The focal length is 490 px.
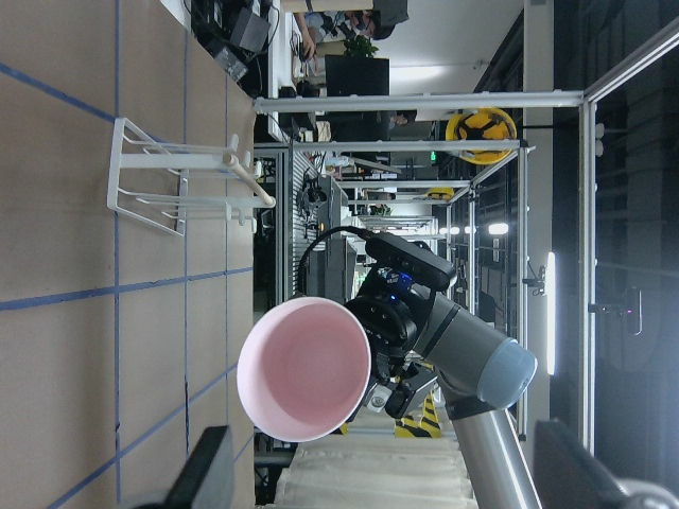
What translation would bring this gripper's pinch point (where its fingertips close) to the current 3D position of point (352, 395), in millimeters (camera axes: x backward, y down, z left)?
(-149, 30, 6)

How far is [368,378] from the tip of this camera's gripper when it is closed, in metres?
0.17

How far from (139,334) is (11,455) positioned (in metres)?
0.28

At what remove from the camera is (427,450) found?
1846mm

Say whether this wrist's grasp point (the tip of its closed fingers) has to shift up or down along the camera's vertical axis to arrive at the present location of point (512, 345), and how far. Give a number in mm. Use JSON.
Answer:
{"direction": "down", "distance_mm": 36}

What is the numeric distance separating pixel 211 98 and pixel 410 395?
0.91 meters

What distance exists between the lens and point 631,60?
108.4 cm

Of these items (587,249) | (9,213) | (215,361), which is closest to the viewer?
(9,213)

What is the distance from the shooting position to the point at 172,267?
0.88 meters

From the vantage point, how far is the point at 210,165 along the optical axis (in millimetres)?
677

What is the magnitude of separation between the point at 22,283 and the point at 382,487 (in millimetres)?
1503

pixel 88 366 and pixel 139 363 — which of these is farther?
pixel 139 363

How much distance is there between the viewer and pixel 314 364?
324 millimetres

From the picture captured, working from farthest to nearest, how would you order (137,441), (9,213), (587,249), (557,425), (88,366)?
(587,249) > (137,441) > (88,366) > (9,213) > (557,425)

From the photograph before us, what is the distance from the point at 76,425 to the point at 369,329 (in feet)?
1.41

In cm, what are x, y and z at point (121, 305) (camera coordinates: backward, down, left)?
(-71.3, 7.2, 32.0)

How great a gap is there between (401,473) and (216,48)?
1497mm

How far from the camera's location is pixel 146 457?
2.608ft

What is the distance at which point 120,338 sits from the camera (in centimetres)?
71.0

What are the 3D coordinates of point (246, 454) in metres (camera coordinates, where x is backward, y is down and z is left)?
(-1.354, 0.545, 0.264)

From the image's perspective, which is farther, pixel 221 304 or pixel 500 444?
pixel 221 304

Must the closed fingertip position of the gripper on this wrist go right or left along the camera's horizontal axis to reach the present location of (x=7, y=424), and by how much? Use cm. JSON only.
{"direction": "left", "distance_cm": 35.3}

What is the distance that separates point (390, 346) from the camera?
41.1 centimetres

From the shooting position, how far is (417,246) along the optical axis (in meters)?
0.46

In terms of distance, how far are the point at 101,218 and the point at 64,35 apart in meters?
0.23

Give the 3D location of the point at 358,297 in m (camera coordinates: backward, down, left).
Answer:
(-0.428, 0.036, -0.014)

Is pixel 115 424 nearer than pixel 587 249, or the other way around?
pixel 115 424
